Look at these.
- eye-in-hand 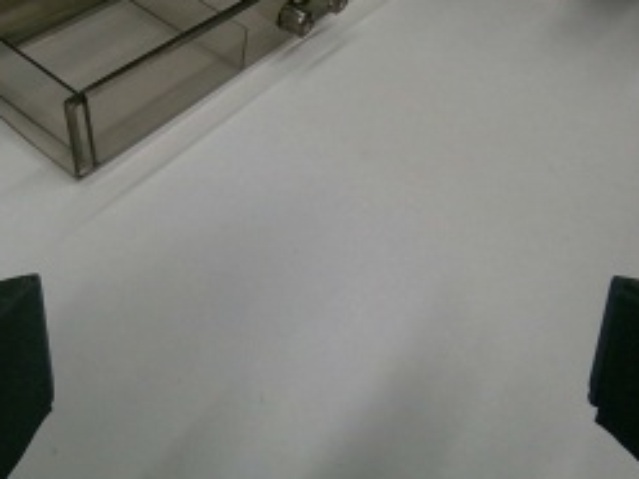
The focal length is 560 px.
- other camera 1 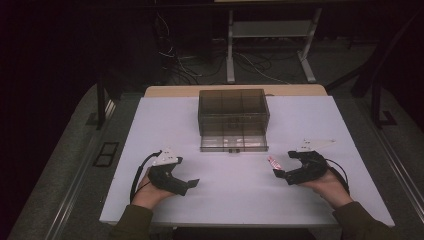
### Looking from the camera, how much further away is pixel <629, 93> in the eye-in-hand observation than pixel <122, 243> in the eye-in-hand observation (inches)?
around 3.7 inches

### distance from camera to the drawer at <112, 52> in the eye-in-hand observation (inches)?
around 8.3 inches

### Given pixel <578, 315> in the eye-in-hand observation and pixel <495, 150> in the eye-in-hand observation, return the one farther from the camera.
pixel <495, 150> in the eye-in-hand observation

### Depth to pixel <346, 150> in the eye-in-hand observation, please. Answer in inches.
around 7.8 inches

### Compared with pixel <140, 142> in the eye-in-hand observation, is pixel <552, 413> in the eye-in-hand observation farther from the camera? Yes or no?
no

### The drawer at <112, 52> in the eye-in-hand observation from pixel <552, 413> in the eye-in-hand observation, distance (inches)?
around 7.6 inches

